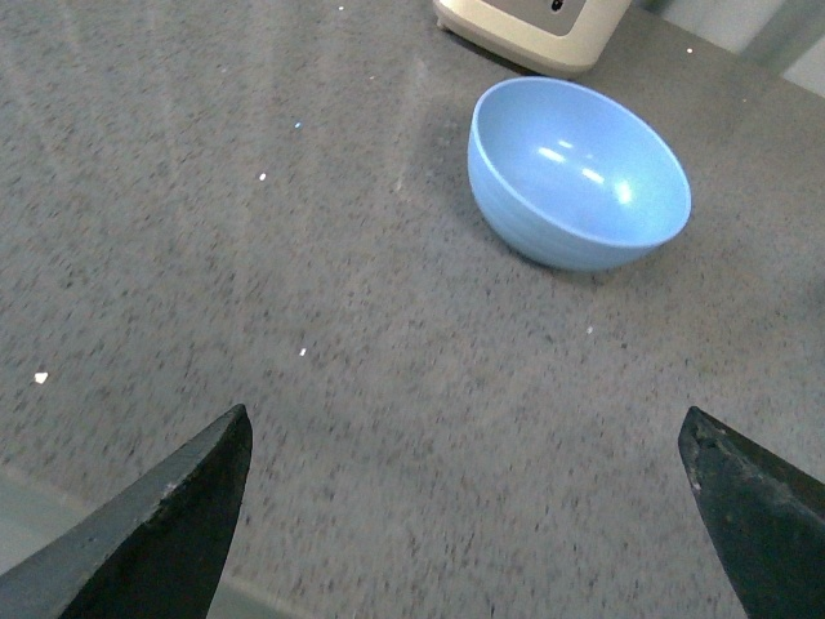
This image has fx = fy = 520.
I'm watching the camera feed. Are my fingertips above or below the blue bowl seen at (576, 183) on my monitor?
below
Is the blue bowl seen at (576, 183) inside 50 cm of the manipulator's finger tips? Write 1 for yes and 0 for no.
1
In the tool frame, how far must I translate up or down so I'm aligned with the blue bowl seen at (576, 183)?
down: 2.7 cm
